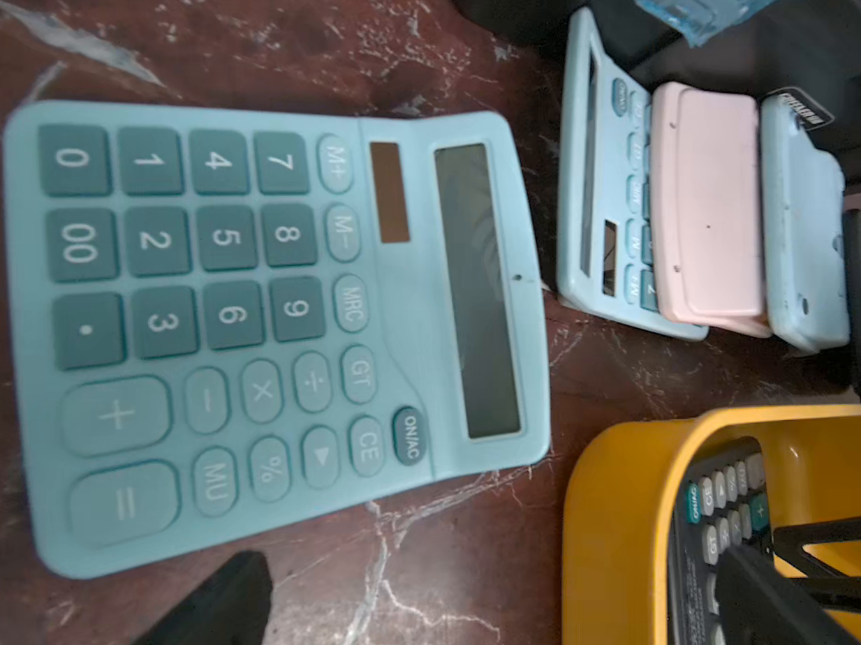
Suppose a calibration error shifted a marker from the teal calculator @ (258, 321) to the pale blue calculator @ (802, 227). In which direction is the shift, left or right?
Right

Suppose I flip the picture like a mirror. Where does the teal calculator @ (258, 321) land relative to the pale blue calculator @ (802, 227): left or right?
Right

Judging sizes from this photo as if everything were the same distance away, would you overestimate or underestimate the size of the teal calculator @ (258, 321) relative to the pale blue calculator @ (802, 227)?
Overestimate

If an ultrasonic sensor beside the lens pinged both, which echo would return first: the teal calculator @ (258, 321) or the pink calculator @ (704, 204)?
The teal calculator

